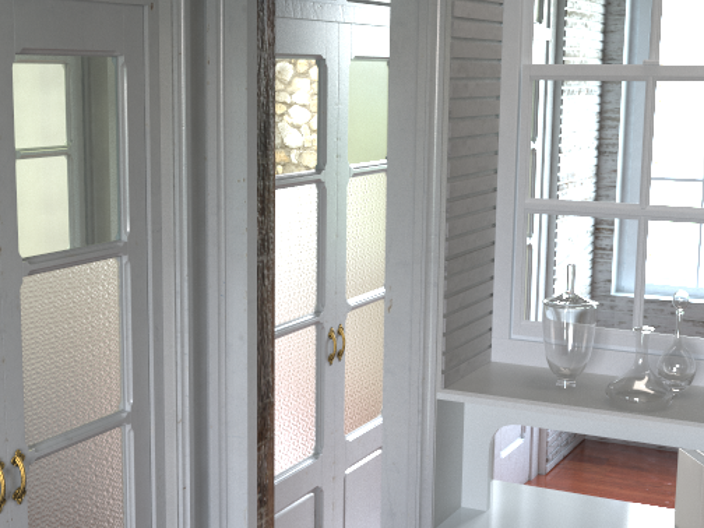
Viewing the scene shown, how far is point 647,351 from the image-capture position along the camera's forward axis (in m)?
2.76

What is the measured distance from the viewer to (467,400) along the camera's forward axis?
9.42 feet

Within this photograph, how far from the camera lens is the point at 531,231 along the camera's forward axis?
3.12 meters

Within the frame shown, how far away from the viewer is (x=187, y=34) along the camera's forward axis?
293cm

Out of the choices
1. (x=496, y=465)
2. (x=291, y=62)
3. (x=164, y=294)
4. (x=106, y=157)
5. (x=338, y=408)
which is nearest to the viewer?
(x=106, y=157)

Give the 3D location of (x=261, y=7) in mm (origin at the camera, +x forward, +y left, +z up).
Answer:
(3147, 229, 649)

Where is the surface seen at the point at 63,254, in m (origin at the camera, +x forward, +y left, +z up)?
(2.70, 0.63, 0.02)

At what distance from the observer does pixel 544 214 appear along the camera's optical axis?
3104 mm

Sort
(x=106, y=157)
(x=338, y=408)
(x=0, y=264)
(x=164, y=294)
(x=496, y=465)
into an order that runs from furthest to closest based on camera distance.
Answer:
(x=496, y=465) → (x=338, y=408) → (x=164, y=294) → (x=106, y=157) → (x=0, y=264)

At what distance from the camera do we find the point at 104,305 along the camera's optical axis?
2.86m

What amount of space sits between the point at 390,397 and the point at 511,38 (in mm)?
924

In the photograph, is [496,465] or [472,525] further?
[496,465]

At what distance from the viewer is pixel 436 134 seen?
9.23ft

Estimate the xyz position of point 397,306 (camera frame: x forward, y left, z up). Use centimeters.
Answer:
(291, -11, -10)

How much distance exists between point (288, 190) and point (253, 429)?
2.58ft

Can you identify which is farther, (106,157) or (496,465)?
(496,465)

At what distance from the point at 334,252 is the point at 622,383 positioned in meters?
1.34

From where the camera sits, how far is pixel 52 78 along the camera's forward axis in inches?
104

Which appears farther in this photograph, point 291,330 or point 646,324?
point 291,330

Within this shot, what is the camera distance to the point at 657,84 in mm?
2944

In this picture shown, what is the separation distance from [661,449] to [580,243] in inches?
148

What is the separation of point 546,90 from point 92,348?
1.26 metres

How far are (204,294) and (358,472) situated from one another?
1311 mm
